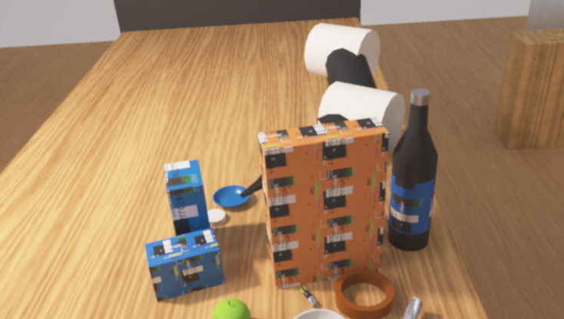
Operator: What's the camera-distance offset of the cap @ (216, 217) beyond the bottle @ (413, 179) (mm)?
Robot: My estimate is 180 millimeters.
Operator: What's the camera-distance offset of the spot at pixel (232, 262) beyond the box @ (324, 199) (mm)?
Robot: My estimate is 141 millimeters.
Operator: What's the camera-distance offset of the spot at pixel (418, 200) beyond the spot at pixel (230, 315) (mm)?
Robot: My estimate is 121 millimeters.
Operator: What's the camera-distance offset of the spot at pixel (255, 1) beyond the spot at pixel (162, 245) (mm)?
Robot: My estimate is 1344 millimeters.
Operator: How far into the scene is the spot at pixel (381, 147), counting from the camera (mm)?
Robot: 804 millimeters, roughly.
